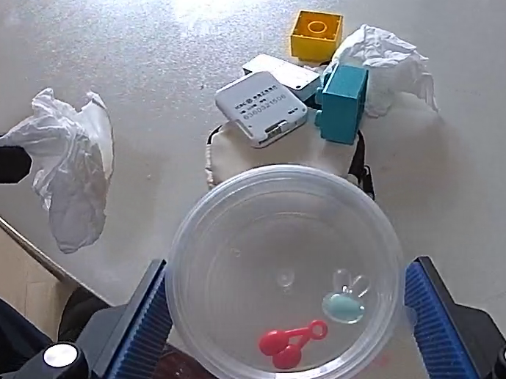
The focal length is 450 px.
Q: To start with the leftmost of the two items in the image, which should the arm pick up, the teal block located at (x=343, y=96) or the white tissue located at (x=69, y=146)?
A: the white tissue
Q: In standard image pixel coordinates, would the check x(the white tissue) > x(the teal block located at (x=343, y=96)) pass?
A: no
